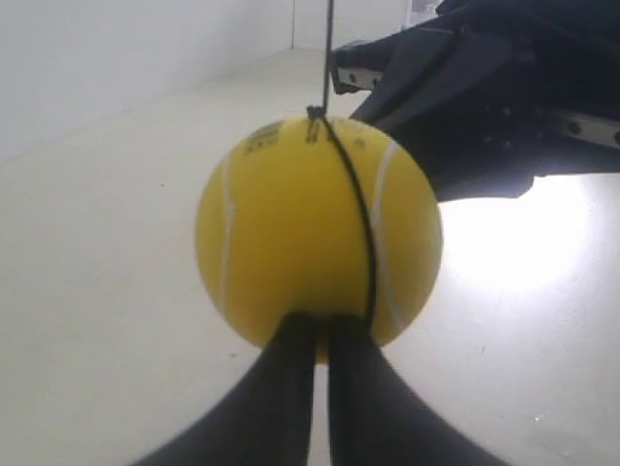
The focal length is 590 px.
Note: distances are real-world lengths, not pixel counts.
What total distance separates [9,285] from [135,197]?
0.505 ft

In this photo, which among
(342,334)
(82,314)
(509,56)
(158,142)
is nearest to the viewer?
(342,334)

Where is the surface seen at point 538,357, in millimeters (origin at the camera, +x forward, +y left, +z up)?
(382, -147, -80)

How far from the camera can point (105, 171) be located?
24.19 inches

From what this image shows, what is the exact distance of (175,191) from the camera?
57.7 cm

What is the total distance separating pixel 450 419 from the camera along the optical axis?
33.4 cm

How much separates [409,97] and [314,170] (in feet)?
0.28

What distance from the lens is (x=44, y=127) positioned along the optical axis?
644mm

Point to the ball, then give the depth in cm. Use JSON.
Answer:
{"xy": [319, 241], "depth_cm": 12.6}

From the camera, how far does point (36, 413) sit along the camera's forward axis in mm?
333

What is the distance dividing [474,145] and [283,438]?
149 millimetres

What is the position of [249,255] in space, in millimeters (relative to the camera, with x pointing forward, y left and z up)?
(129, 13, -5)

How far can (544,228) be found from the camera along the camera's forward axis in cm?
53.6

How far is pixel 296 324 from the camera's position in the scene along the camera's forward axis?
0.11m

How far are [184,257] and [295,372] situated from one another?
0.40 m

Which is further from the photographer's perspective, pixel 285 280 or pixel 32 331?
pixel 32 331

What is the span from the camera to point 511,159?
0.656ft

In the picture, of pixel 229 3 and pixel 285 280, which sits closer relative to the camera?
pixel 285 280
